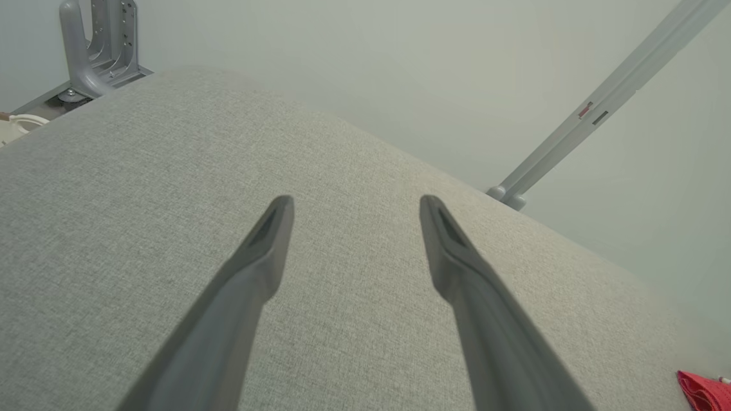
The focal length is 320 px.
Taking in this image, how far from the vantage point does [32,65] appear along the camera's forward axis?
495 mm

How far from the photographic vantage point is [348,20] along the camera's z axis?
60.5 cm

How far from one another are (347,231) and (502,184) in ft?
2.062

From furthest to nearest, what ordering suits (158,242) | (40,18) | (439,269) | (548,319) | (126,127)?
(40,18)
(548,319)
(126,127)
(158,242)
(439,269)

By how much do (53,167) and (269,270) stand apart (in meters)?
0.260

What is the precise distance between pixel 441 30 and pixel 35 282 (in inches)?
26.37

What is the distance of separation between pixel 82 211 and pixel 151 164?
0.211 ft

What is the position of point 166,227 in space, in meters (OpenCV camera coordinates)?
(-0.146, 0.016, 0.222)

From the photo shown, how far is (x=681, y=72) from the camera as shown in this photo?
584 millimetres

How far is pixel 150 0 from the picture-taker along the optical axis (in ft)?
2.060

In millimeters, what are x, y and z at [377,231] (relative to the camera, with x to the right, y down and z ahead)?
(11, 25, 305)

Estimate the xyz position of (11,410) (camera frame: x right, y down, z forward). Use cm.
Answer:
(-17.2, 10.1, 13.5)

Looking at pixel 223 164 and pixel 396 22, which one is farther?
pixel 396 22

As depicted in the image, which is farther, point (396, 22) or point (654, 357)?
point (396, 22)

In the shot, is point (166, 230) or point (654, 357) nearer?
point (166, 230)

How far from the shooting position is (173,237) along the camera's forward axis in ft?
0.722

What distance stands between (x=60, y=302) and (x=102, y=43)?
31.47 inches

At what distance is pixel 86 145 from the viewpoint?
0.244 metres

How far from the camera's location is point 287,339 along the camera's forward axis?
0.210 m

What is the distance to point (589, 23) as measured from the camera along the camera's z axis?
553 millimetres

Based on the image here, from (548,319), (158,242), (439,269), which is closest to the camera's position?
(439,269)

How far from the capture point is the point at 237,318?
2.70 inches

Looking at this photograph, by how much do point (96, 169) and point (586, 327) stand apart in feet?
1.613
